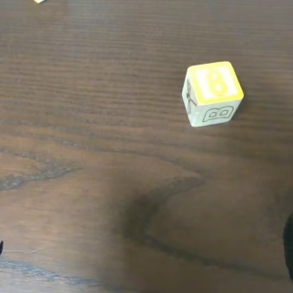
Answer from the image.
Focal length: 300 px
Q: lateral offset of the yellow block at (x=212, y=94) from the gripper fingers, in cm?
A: 4.7 cm right.
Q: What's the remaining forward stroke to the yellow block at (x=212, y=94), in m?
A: 0.104 m.
